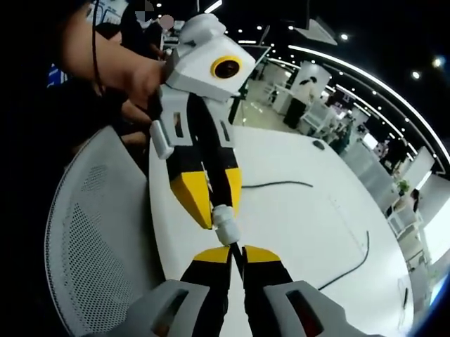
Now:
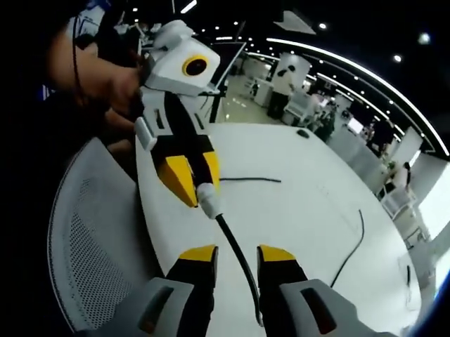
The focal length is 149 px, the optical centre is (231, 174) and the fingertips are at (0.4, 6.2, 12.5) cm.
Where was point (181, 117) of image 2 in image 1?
[204, 125]
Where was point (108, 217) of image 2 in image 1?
[114, 210]
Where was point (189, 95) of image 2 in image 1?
[216, 99]
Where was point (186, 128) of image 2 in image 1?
[210, 138]
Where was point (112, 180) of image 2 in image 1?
[123, 172]
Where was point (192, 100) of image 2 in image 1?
[219, 106]
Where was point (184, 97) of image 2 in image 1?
[210, 101]
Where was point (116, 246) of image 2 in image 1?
[119, 240]
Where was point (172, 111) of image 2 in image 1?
[195, 117]
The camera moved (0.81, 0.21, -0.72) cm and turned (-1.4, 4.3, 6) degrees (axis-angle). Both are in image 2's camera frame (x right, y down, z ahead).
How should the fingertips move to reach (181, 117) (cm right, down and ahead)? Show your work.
Same point in image 1: (204, 125)
Lens distortion: small
Without the rotation = (204, 125) rotated by (1.4, -4.3, -6) degrees = (187, 124)
Shift in y = 124 - 117 = 7 px, too small to triangulate
Depth by eye ≈ 15.3 cm
Right of the camera ≈ -5.7 cm
Down from the camera ≈ -6.4 cm
From the fingertips = (right, down, depth) - fingertips = (-5.7, -6.4, 15.3) - (0.4, 6.2, 12.5) = (-6.1, -12.6, 2.8) cm
Is that point where the fingertips would close? no
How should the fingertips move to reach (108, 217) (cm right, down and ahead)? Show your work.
Same point in image 1: (114, 210)
Lens distortion: too large to triangulate
Depth by eye ≈ 17.8 cm
Right of the camera ≈ -20.7 cm
Down from the camera ≈ 7.3 cm
From the fingertips = (right, down, depth) - fingertips = (-20.7, 7.3, 17.8) - (0.4, 6.2, 12.5) = (-21.1, 1.1, 5.3) cm
Is that point where the fingertips would close? no
